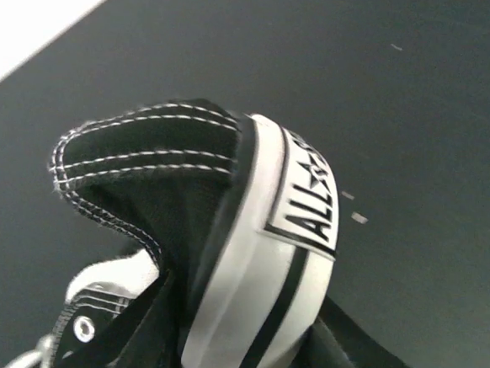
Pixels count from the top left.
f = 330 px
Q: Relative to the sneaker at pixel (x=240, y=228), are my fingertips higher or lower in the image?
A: lower
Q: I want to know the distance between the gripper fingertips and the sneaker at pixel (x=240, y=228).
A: 3.1 cm
